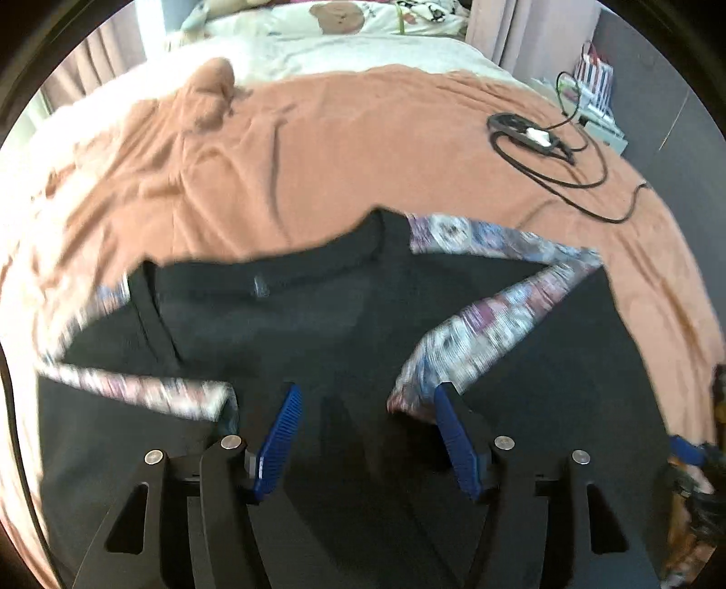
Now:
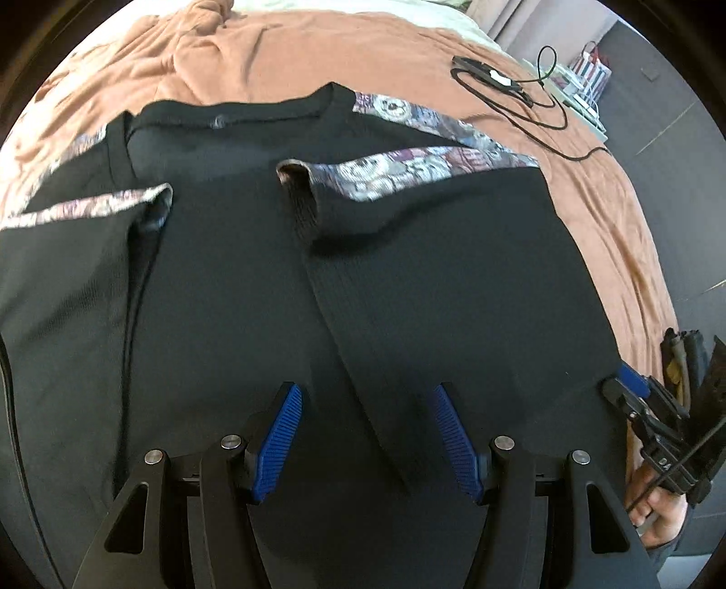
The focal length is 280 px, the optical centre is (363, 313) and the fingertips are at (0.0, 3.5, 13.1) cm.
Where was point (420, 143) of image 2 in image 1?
[491, 281]
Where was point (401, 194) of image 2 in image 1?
[486, 374]
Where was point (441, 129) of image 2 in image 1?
[507, 250]
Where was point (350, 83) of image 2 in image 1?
[399, 203]
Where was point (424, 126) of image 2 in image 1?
[489, 250]
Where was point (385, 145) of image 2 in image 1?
[455, 296]
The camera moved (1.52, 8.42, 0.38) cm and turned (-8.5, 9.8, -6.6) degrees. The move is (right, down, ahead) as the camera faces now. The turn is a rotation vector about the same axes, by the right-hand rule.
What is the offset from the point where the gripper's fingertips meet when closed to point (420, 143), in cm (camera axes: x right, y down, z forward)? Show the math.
Same point in image 1: (491, 281)
Lens distortion: too large to triangulate
Estimated depth ~ 17.6 cm
Right of the camera ~ 4.2 cm
Down from the camera ~ -12.5 cm
Offset = (right, down, depth) - fingertips = (4.2, -12.5, 17.6) - (0.0, 3.5, 13.1) = (4.2, -16.0, 4.5) cm
Between the fingers? no
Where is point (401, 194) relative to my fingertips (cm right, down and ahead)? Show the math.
Same point in image 1: (486, 374)
Lens distortion: too large to triangulate
Estimated depth ~ 14.1 cm
Right of the camera ~ 2.0 cm
Down from the camera ~ -6.5 cm
Offset = (right, down, depth) - fingertips = (2.0, -6.5, 14.1) - (0.0, 3.5, 13.1) = (2.0, -10.0, 1.0) cm
Between the fingers? no
